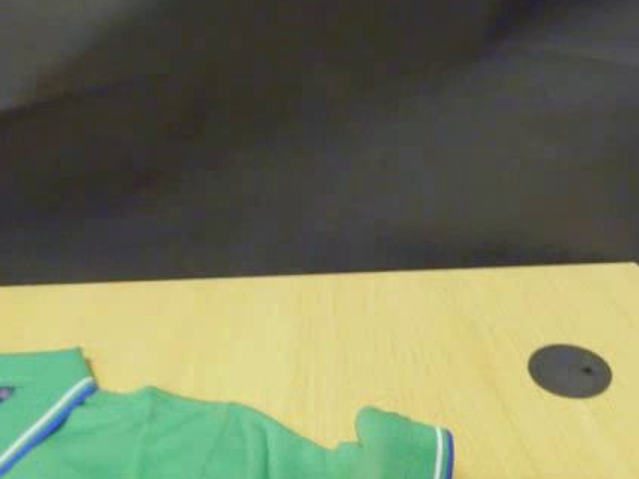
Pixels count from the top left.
Prompt: Which one is less deep in the scene, the point at 138,298 or the point at 591,86?
Response: point at 591,86

Prompt: Quick one: the point at 479,342 or the point at 632,422, which is farther out from the camera?
Response: point at 479,342

Prompt: How far from the camera would you say the point at 83,100 is in centimeters? Leave out the unit.
Response: 36.7

Prompt: How far apart are the point at 632,422 and the point at 138,298 in real space, point to point in centimeters? Leave out the unit.
Response: 37.9

Prompt: Please report the distance between the lens and the point at 408,384. Answer in centimeters. Leave out the unit.
Response: 27.6

Prompt: Guess how far the point at 582,101 is from the lens. Answer in centimeters. Leave out the unit.
Response: 33.7

Prompt: Checking: how far is the point at 591,86 from the point at 479,342 in centimeters? Leave out the unit.
Response: 24.1

